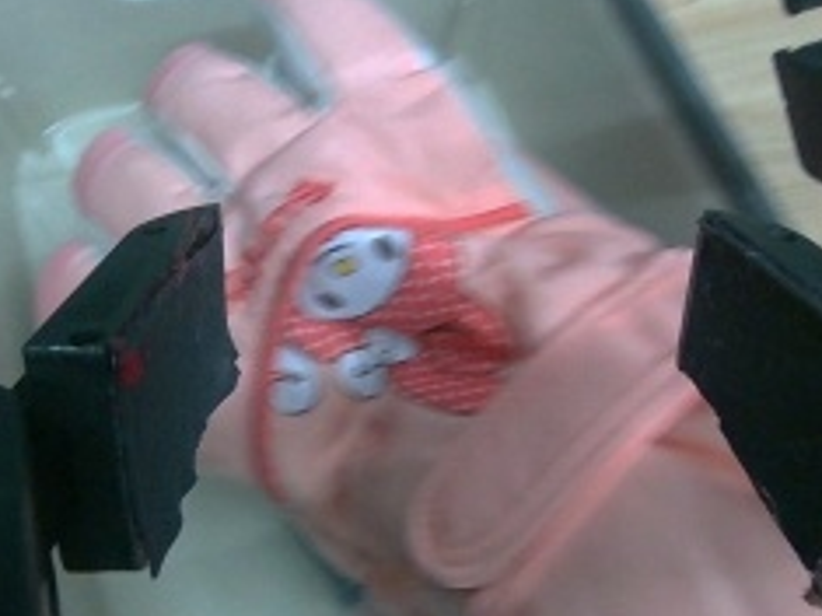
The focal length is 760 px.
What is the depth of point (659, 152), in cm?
21.6
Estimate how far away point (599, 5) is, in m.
0.223
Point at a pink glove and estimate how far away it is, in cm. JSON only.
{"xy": [466, 421], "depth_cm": 13.0}
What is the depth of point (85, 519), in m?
0.069
